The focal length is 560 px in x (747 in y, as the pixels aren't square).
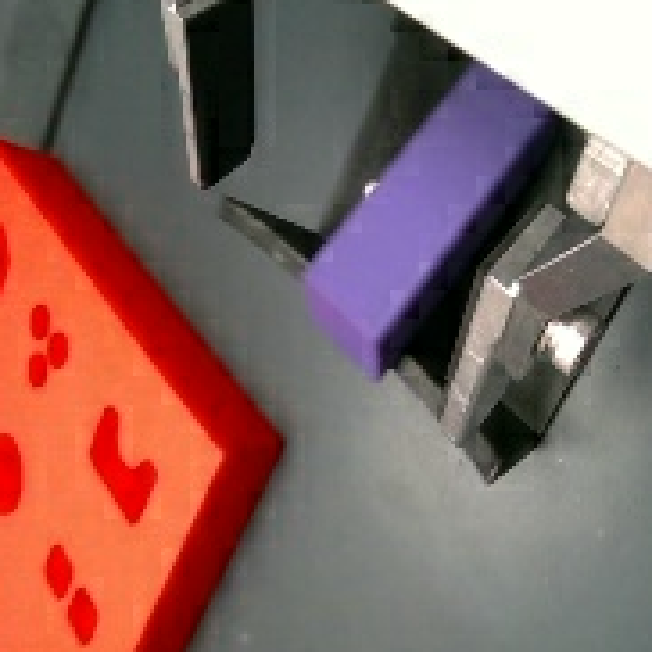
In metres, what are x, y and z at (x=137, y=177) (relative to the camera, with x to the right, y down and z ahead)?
(-0.113, -0.067, 0.337)

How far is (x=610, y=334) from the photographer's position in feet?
0.703

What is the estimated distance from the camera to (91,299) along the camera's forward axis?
280 millimetres

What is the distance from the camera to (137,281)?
0.313m

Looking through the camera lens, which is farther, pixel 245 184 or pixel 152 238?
pixel 152 238

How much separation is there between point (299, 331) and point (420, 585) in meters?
0.106

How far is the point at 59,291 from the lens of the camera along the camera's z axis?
0.292m

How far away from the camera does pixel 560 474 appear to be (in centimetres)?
22.0

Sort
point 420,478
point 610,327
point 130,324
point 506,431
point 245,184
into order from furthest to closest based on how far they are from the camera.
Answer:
point 245,184 → point 130,324 → point 420,478 → point 610,327 → point 506,431

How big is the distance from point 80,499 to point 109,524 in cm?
2.3

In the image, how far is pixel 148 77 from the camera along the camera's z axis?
33.5 centimetres

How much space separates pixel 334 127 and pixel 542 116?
0.103 m

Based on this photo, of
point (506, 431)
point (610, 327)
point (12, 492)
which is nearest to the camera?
point (506, 431)

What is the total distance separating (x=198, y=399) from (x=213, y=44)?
0.132m

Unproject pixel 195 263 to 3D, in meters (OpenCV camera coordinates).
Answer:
(-0.073, -0.026, 0.313)

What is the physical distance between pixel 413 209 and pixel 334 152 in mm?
94

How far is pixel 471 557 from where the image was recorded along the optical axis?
0.235m

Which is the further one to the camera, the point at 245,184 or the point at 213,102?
the point at 245,184

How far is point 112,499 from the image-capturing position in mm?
268

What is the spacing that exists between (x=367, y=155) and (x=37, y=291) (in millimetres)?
187

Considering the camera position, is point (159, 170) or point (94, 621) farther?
point (159, 170)

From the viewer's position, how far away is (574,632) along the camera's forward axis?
215 millimetres

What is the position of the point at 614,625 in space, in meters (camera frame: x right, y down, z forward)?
(0.108, 0.084, 0.209)
